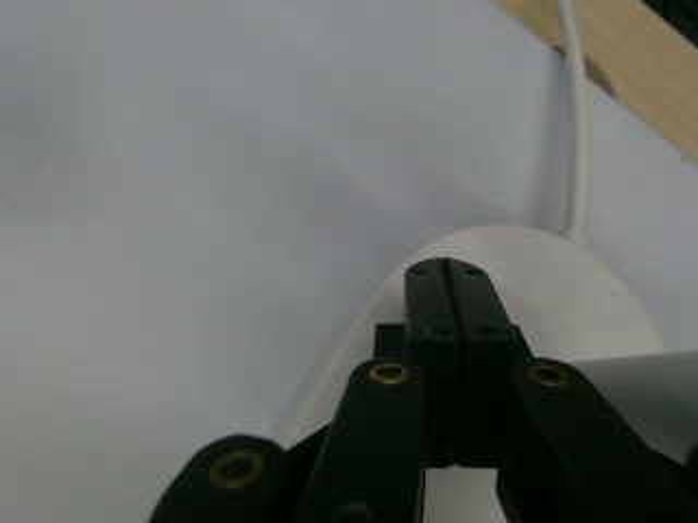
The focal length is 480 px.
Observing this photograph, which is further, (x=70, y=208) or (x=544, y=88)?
(x=544, y=88)

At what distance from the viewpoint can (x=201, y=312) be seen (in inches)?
5.40

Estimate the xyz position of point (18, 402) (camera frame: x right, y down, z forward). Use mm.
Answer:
(-81, 35, 124)

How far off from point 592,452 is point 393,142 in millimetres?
129

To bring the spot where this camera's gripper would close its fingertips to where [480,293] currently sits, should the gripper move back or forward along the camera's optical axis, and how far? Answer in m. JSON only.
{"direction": "back", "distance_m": 0.022}

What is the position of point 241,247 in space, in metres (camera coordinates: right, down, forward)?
(-0.032, -0.004, 0.144)

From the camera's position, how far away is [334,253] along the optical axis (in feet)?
0.49

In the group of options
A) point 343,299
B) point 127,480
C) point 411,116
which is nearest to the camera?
point 127,480

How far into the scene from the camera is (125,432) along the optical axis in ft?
0.41

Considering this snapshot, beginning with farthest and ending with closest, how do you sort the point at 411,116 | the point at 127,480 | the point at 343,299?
1. the point at 411,116
2. the point at 343,299
3. the point at 127,480

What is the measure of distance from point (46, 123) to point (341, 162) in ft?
0.28

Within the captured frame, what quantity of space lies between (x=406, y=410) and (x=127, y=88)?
136mm

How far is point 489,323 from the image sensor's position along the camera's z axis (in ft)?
0.26

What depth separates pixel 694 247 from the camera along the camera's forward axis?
0.18m

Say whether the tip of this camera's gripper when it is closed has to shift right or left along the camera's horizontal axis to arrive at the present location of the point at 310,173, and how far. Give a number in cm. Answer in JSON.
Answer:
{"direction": "left", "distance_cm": 3.1}

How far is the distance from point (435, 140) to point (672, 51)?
0.17m

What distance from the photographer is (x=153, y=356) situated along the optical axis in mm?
132

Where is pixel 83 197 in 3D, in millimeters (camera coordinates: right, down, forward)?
(-74, -18, 139)

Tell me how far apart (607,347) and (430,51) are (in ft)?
0.40

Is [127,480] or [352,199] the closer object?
[127,480]

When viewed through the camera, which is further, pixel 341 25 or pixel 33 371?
pixel 341 25

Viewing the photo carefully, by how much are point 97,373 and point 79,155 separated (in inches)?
2.43

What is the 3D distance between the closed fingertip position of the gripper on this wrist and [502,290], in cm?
3.1

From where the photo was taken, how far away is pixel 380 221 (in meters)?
0.15

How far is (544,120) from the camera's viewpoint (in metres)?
0.18

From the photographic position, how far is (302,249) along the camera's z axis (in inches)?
5.81

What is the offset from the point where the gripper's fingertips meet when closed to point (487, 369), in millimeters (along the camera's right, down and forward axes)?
(3, 11, -37)
